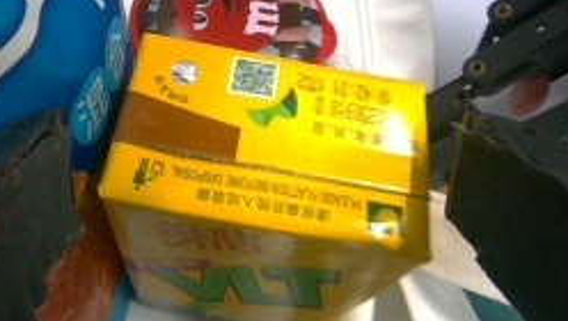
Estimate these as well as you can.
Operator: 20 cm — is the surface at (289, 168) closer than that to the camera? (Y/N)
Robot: Y
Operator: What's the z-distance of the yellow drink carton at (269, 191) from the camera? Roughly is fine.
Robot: Approximately 9 cm
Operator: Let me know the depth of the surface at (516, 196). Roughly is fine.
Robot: Approximately 8 cm
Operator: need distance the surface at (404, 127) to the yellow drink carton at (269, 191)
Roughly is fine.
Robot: Approximately 3 cm
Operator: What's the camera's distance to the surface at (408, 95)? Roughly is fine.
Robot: Approximately 11 cm
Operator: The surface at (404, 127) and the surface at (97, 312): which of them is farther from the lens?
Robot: The surface at (97, 312)
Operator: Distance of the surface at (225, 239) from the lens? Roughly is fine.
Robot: Approximately 10 cm
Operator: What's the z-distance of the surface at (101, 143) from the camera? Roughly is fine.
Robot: Approximately 10 cm
